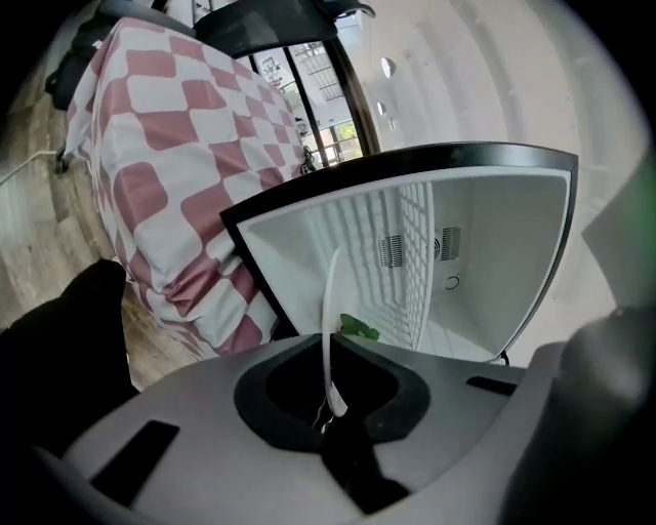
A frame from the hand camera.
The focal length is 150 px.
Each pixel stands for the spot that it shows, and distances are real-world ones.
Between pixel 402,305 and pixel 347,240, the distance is 255 millimeters.
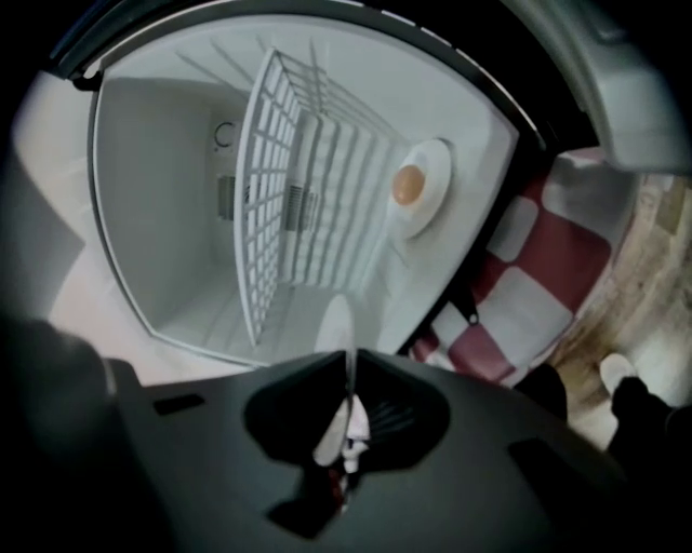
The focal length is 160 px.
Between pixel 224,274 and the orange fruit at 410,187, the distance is 408 millimeters.
